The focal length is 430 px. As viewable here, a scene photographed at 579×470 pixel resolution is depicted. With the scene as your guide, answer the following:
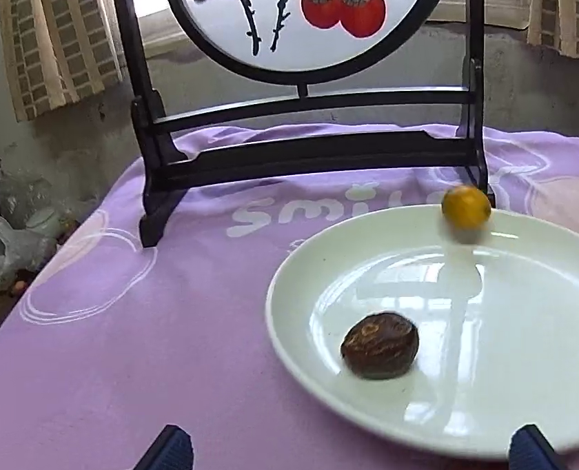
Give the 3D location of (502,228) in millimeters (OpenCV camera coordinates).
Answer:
(175, -11, 321)

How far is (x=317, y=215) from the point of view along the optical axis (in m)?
0.40

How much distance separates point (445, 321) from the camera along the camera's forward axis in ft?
0.87

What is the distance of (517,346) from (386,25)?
28.2 centimetres

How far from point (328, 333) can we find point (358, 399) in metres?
0.06

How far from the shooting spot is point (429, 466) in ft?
0.61

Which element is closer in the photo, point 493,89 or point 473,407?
point 473,407

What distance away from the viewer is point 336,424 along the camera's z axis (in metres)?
0.22

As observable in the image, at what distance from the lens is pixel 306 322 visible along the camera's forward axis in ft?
0.91

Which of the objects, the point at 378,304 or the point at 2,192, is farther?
the point at 2,192

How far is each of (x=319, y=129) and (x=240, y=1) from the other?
0.23 meters

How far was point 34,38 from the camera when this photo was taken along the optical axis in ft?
2.57

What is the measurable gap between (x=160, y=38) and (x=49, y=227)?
1.910 feet

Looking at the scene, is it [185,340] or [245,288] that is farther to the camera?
[245,288]

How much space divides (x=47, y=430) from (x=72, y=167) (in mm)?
1121

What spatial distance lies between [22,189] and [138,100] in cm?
109.2

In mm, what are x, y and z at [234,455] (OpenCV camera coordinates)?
(-34, 120, 210)

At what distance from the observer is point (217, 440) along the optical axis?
22.0cm

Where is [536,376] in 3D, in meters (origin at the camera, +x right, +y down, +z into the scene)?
(0.148, 0.081, 0.212)

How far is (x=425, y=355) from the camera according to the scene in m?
0.24

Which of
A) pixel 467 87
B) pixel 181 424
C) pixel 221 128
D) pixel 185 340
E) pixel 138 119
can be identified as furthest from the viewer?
pixel 221 128

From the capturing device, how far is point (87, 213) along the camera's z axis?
1.12m

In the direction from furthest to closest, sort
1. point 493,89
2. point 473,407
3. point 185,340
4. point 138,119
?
point 493,89 → point 138,119 → point 185,340 → point 473,407
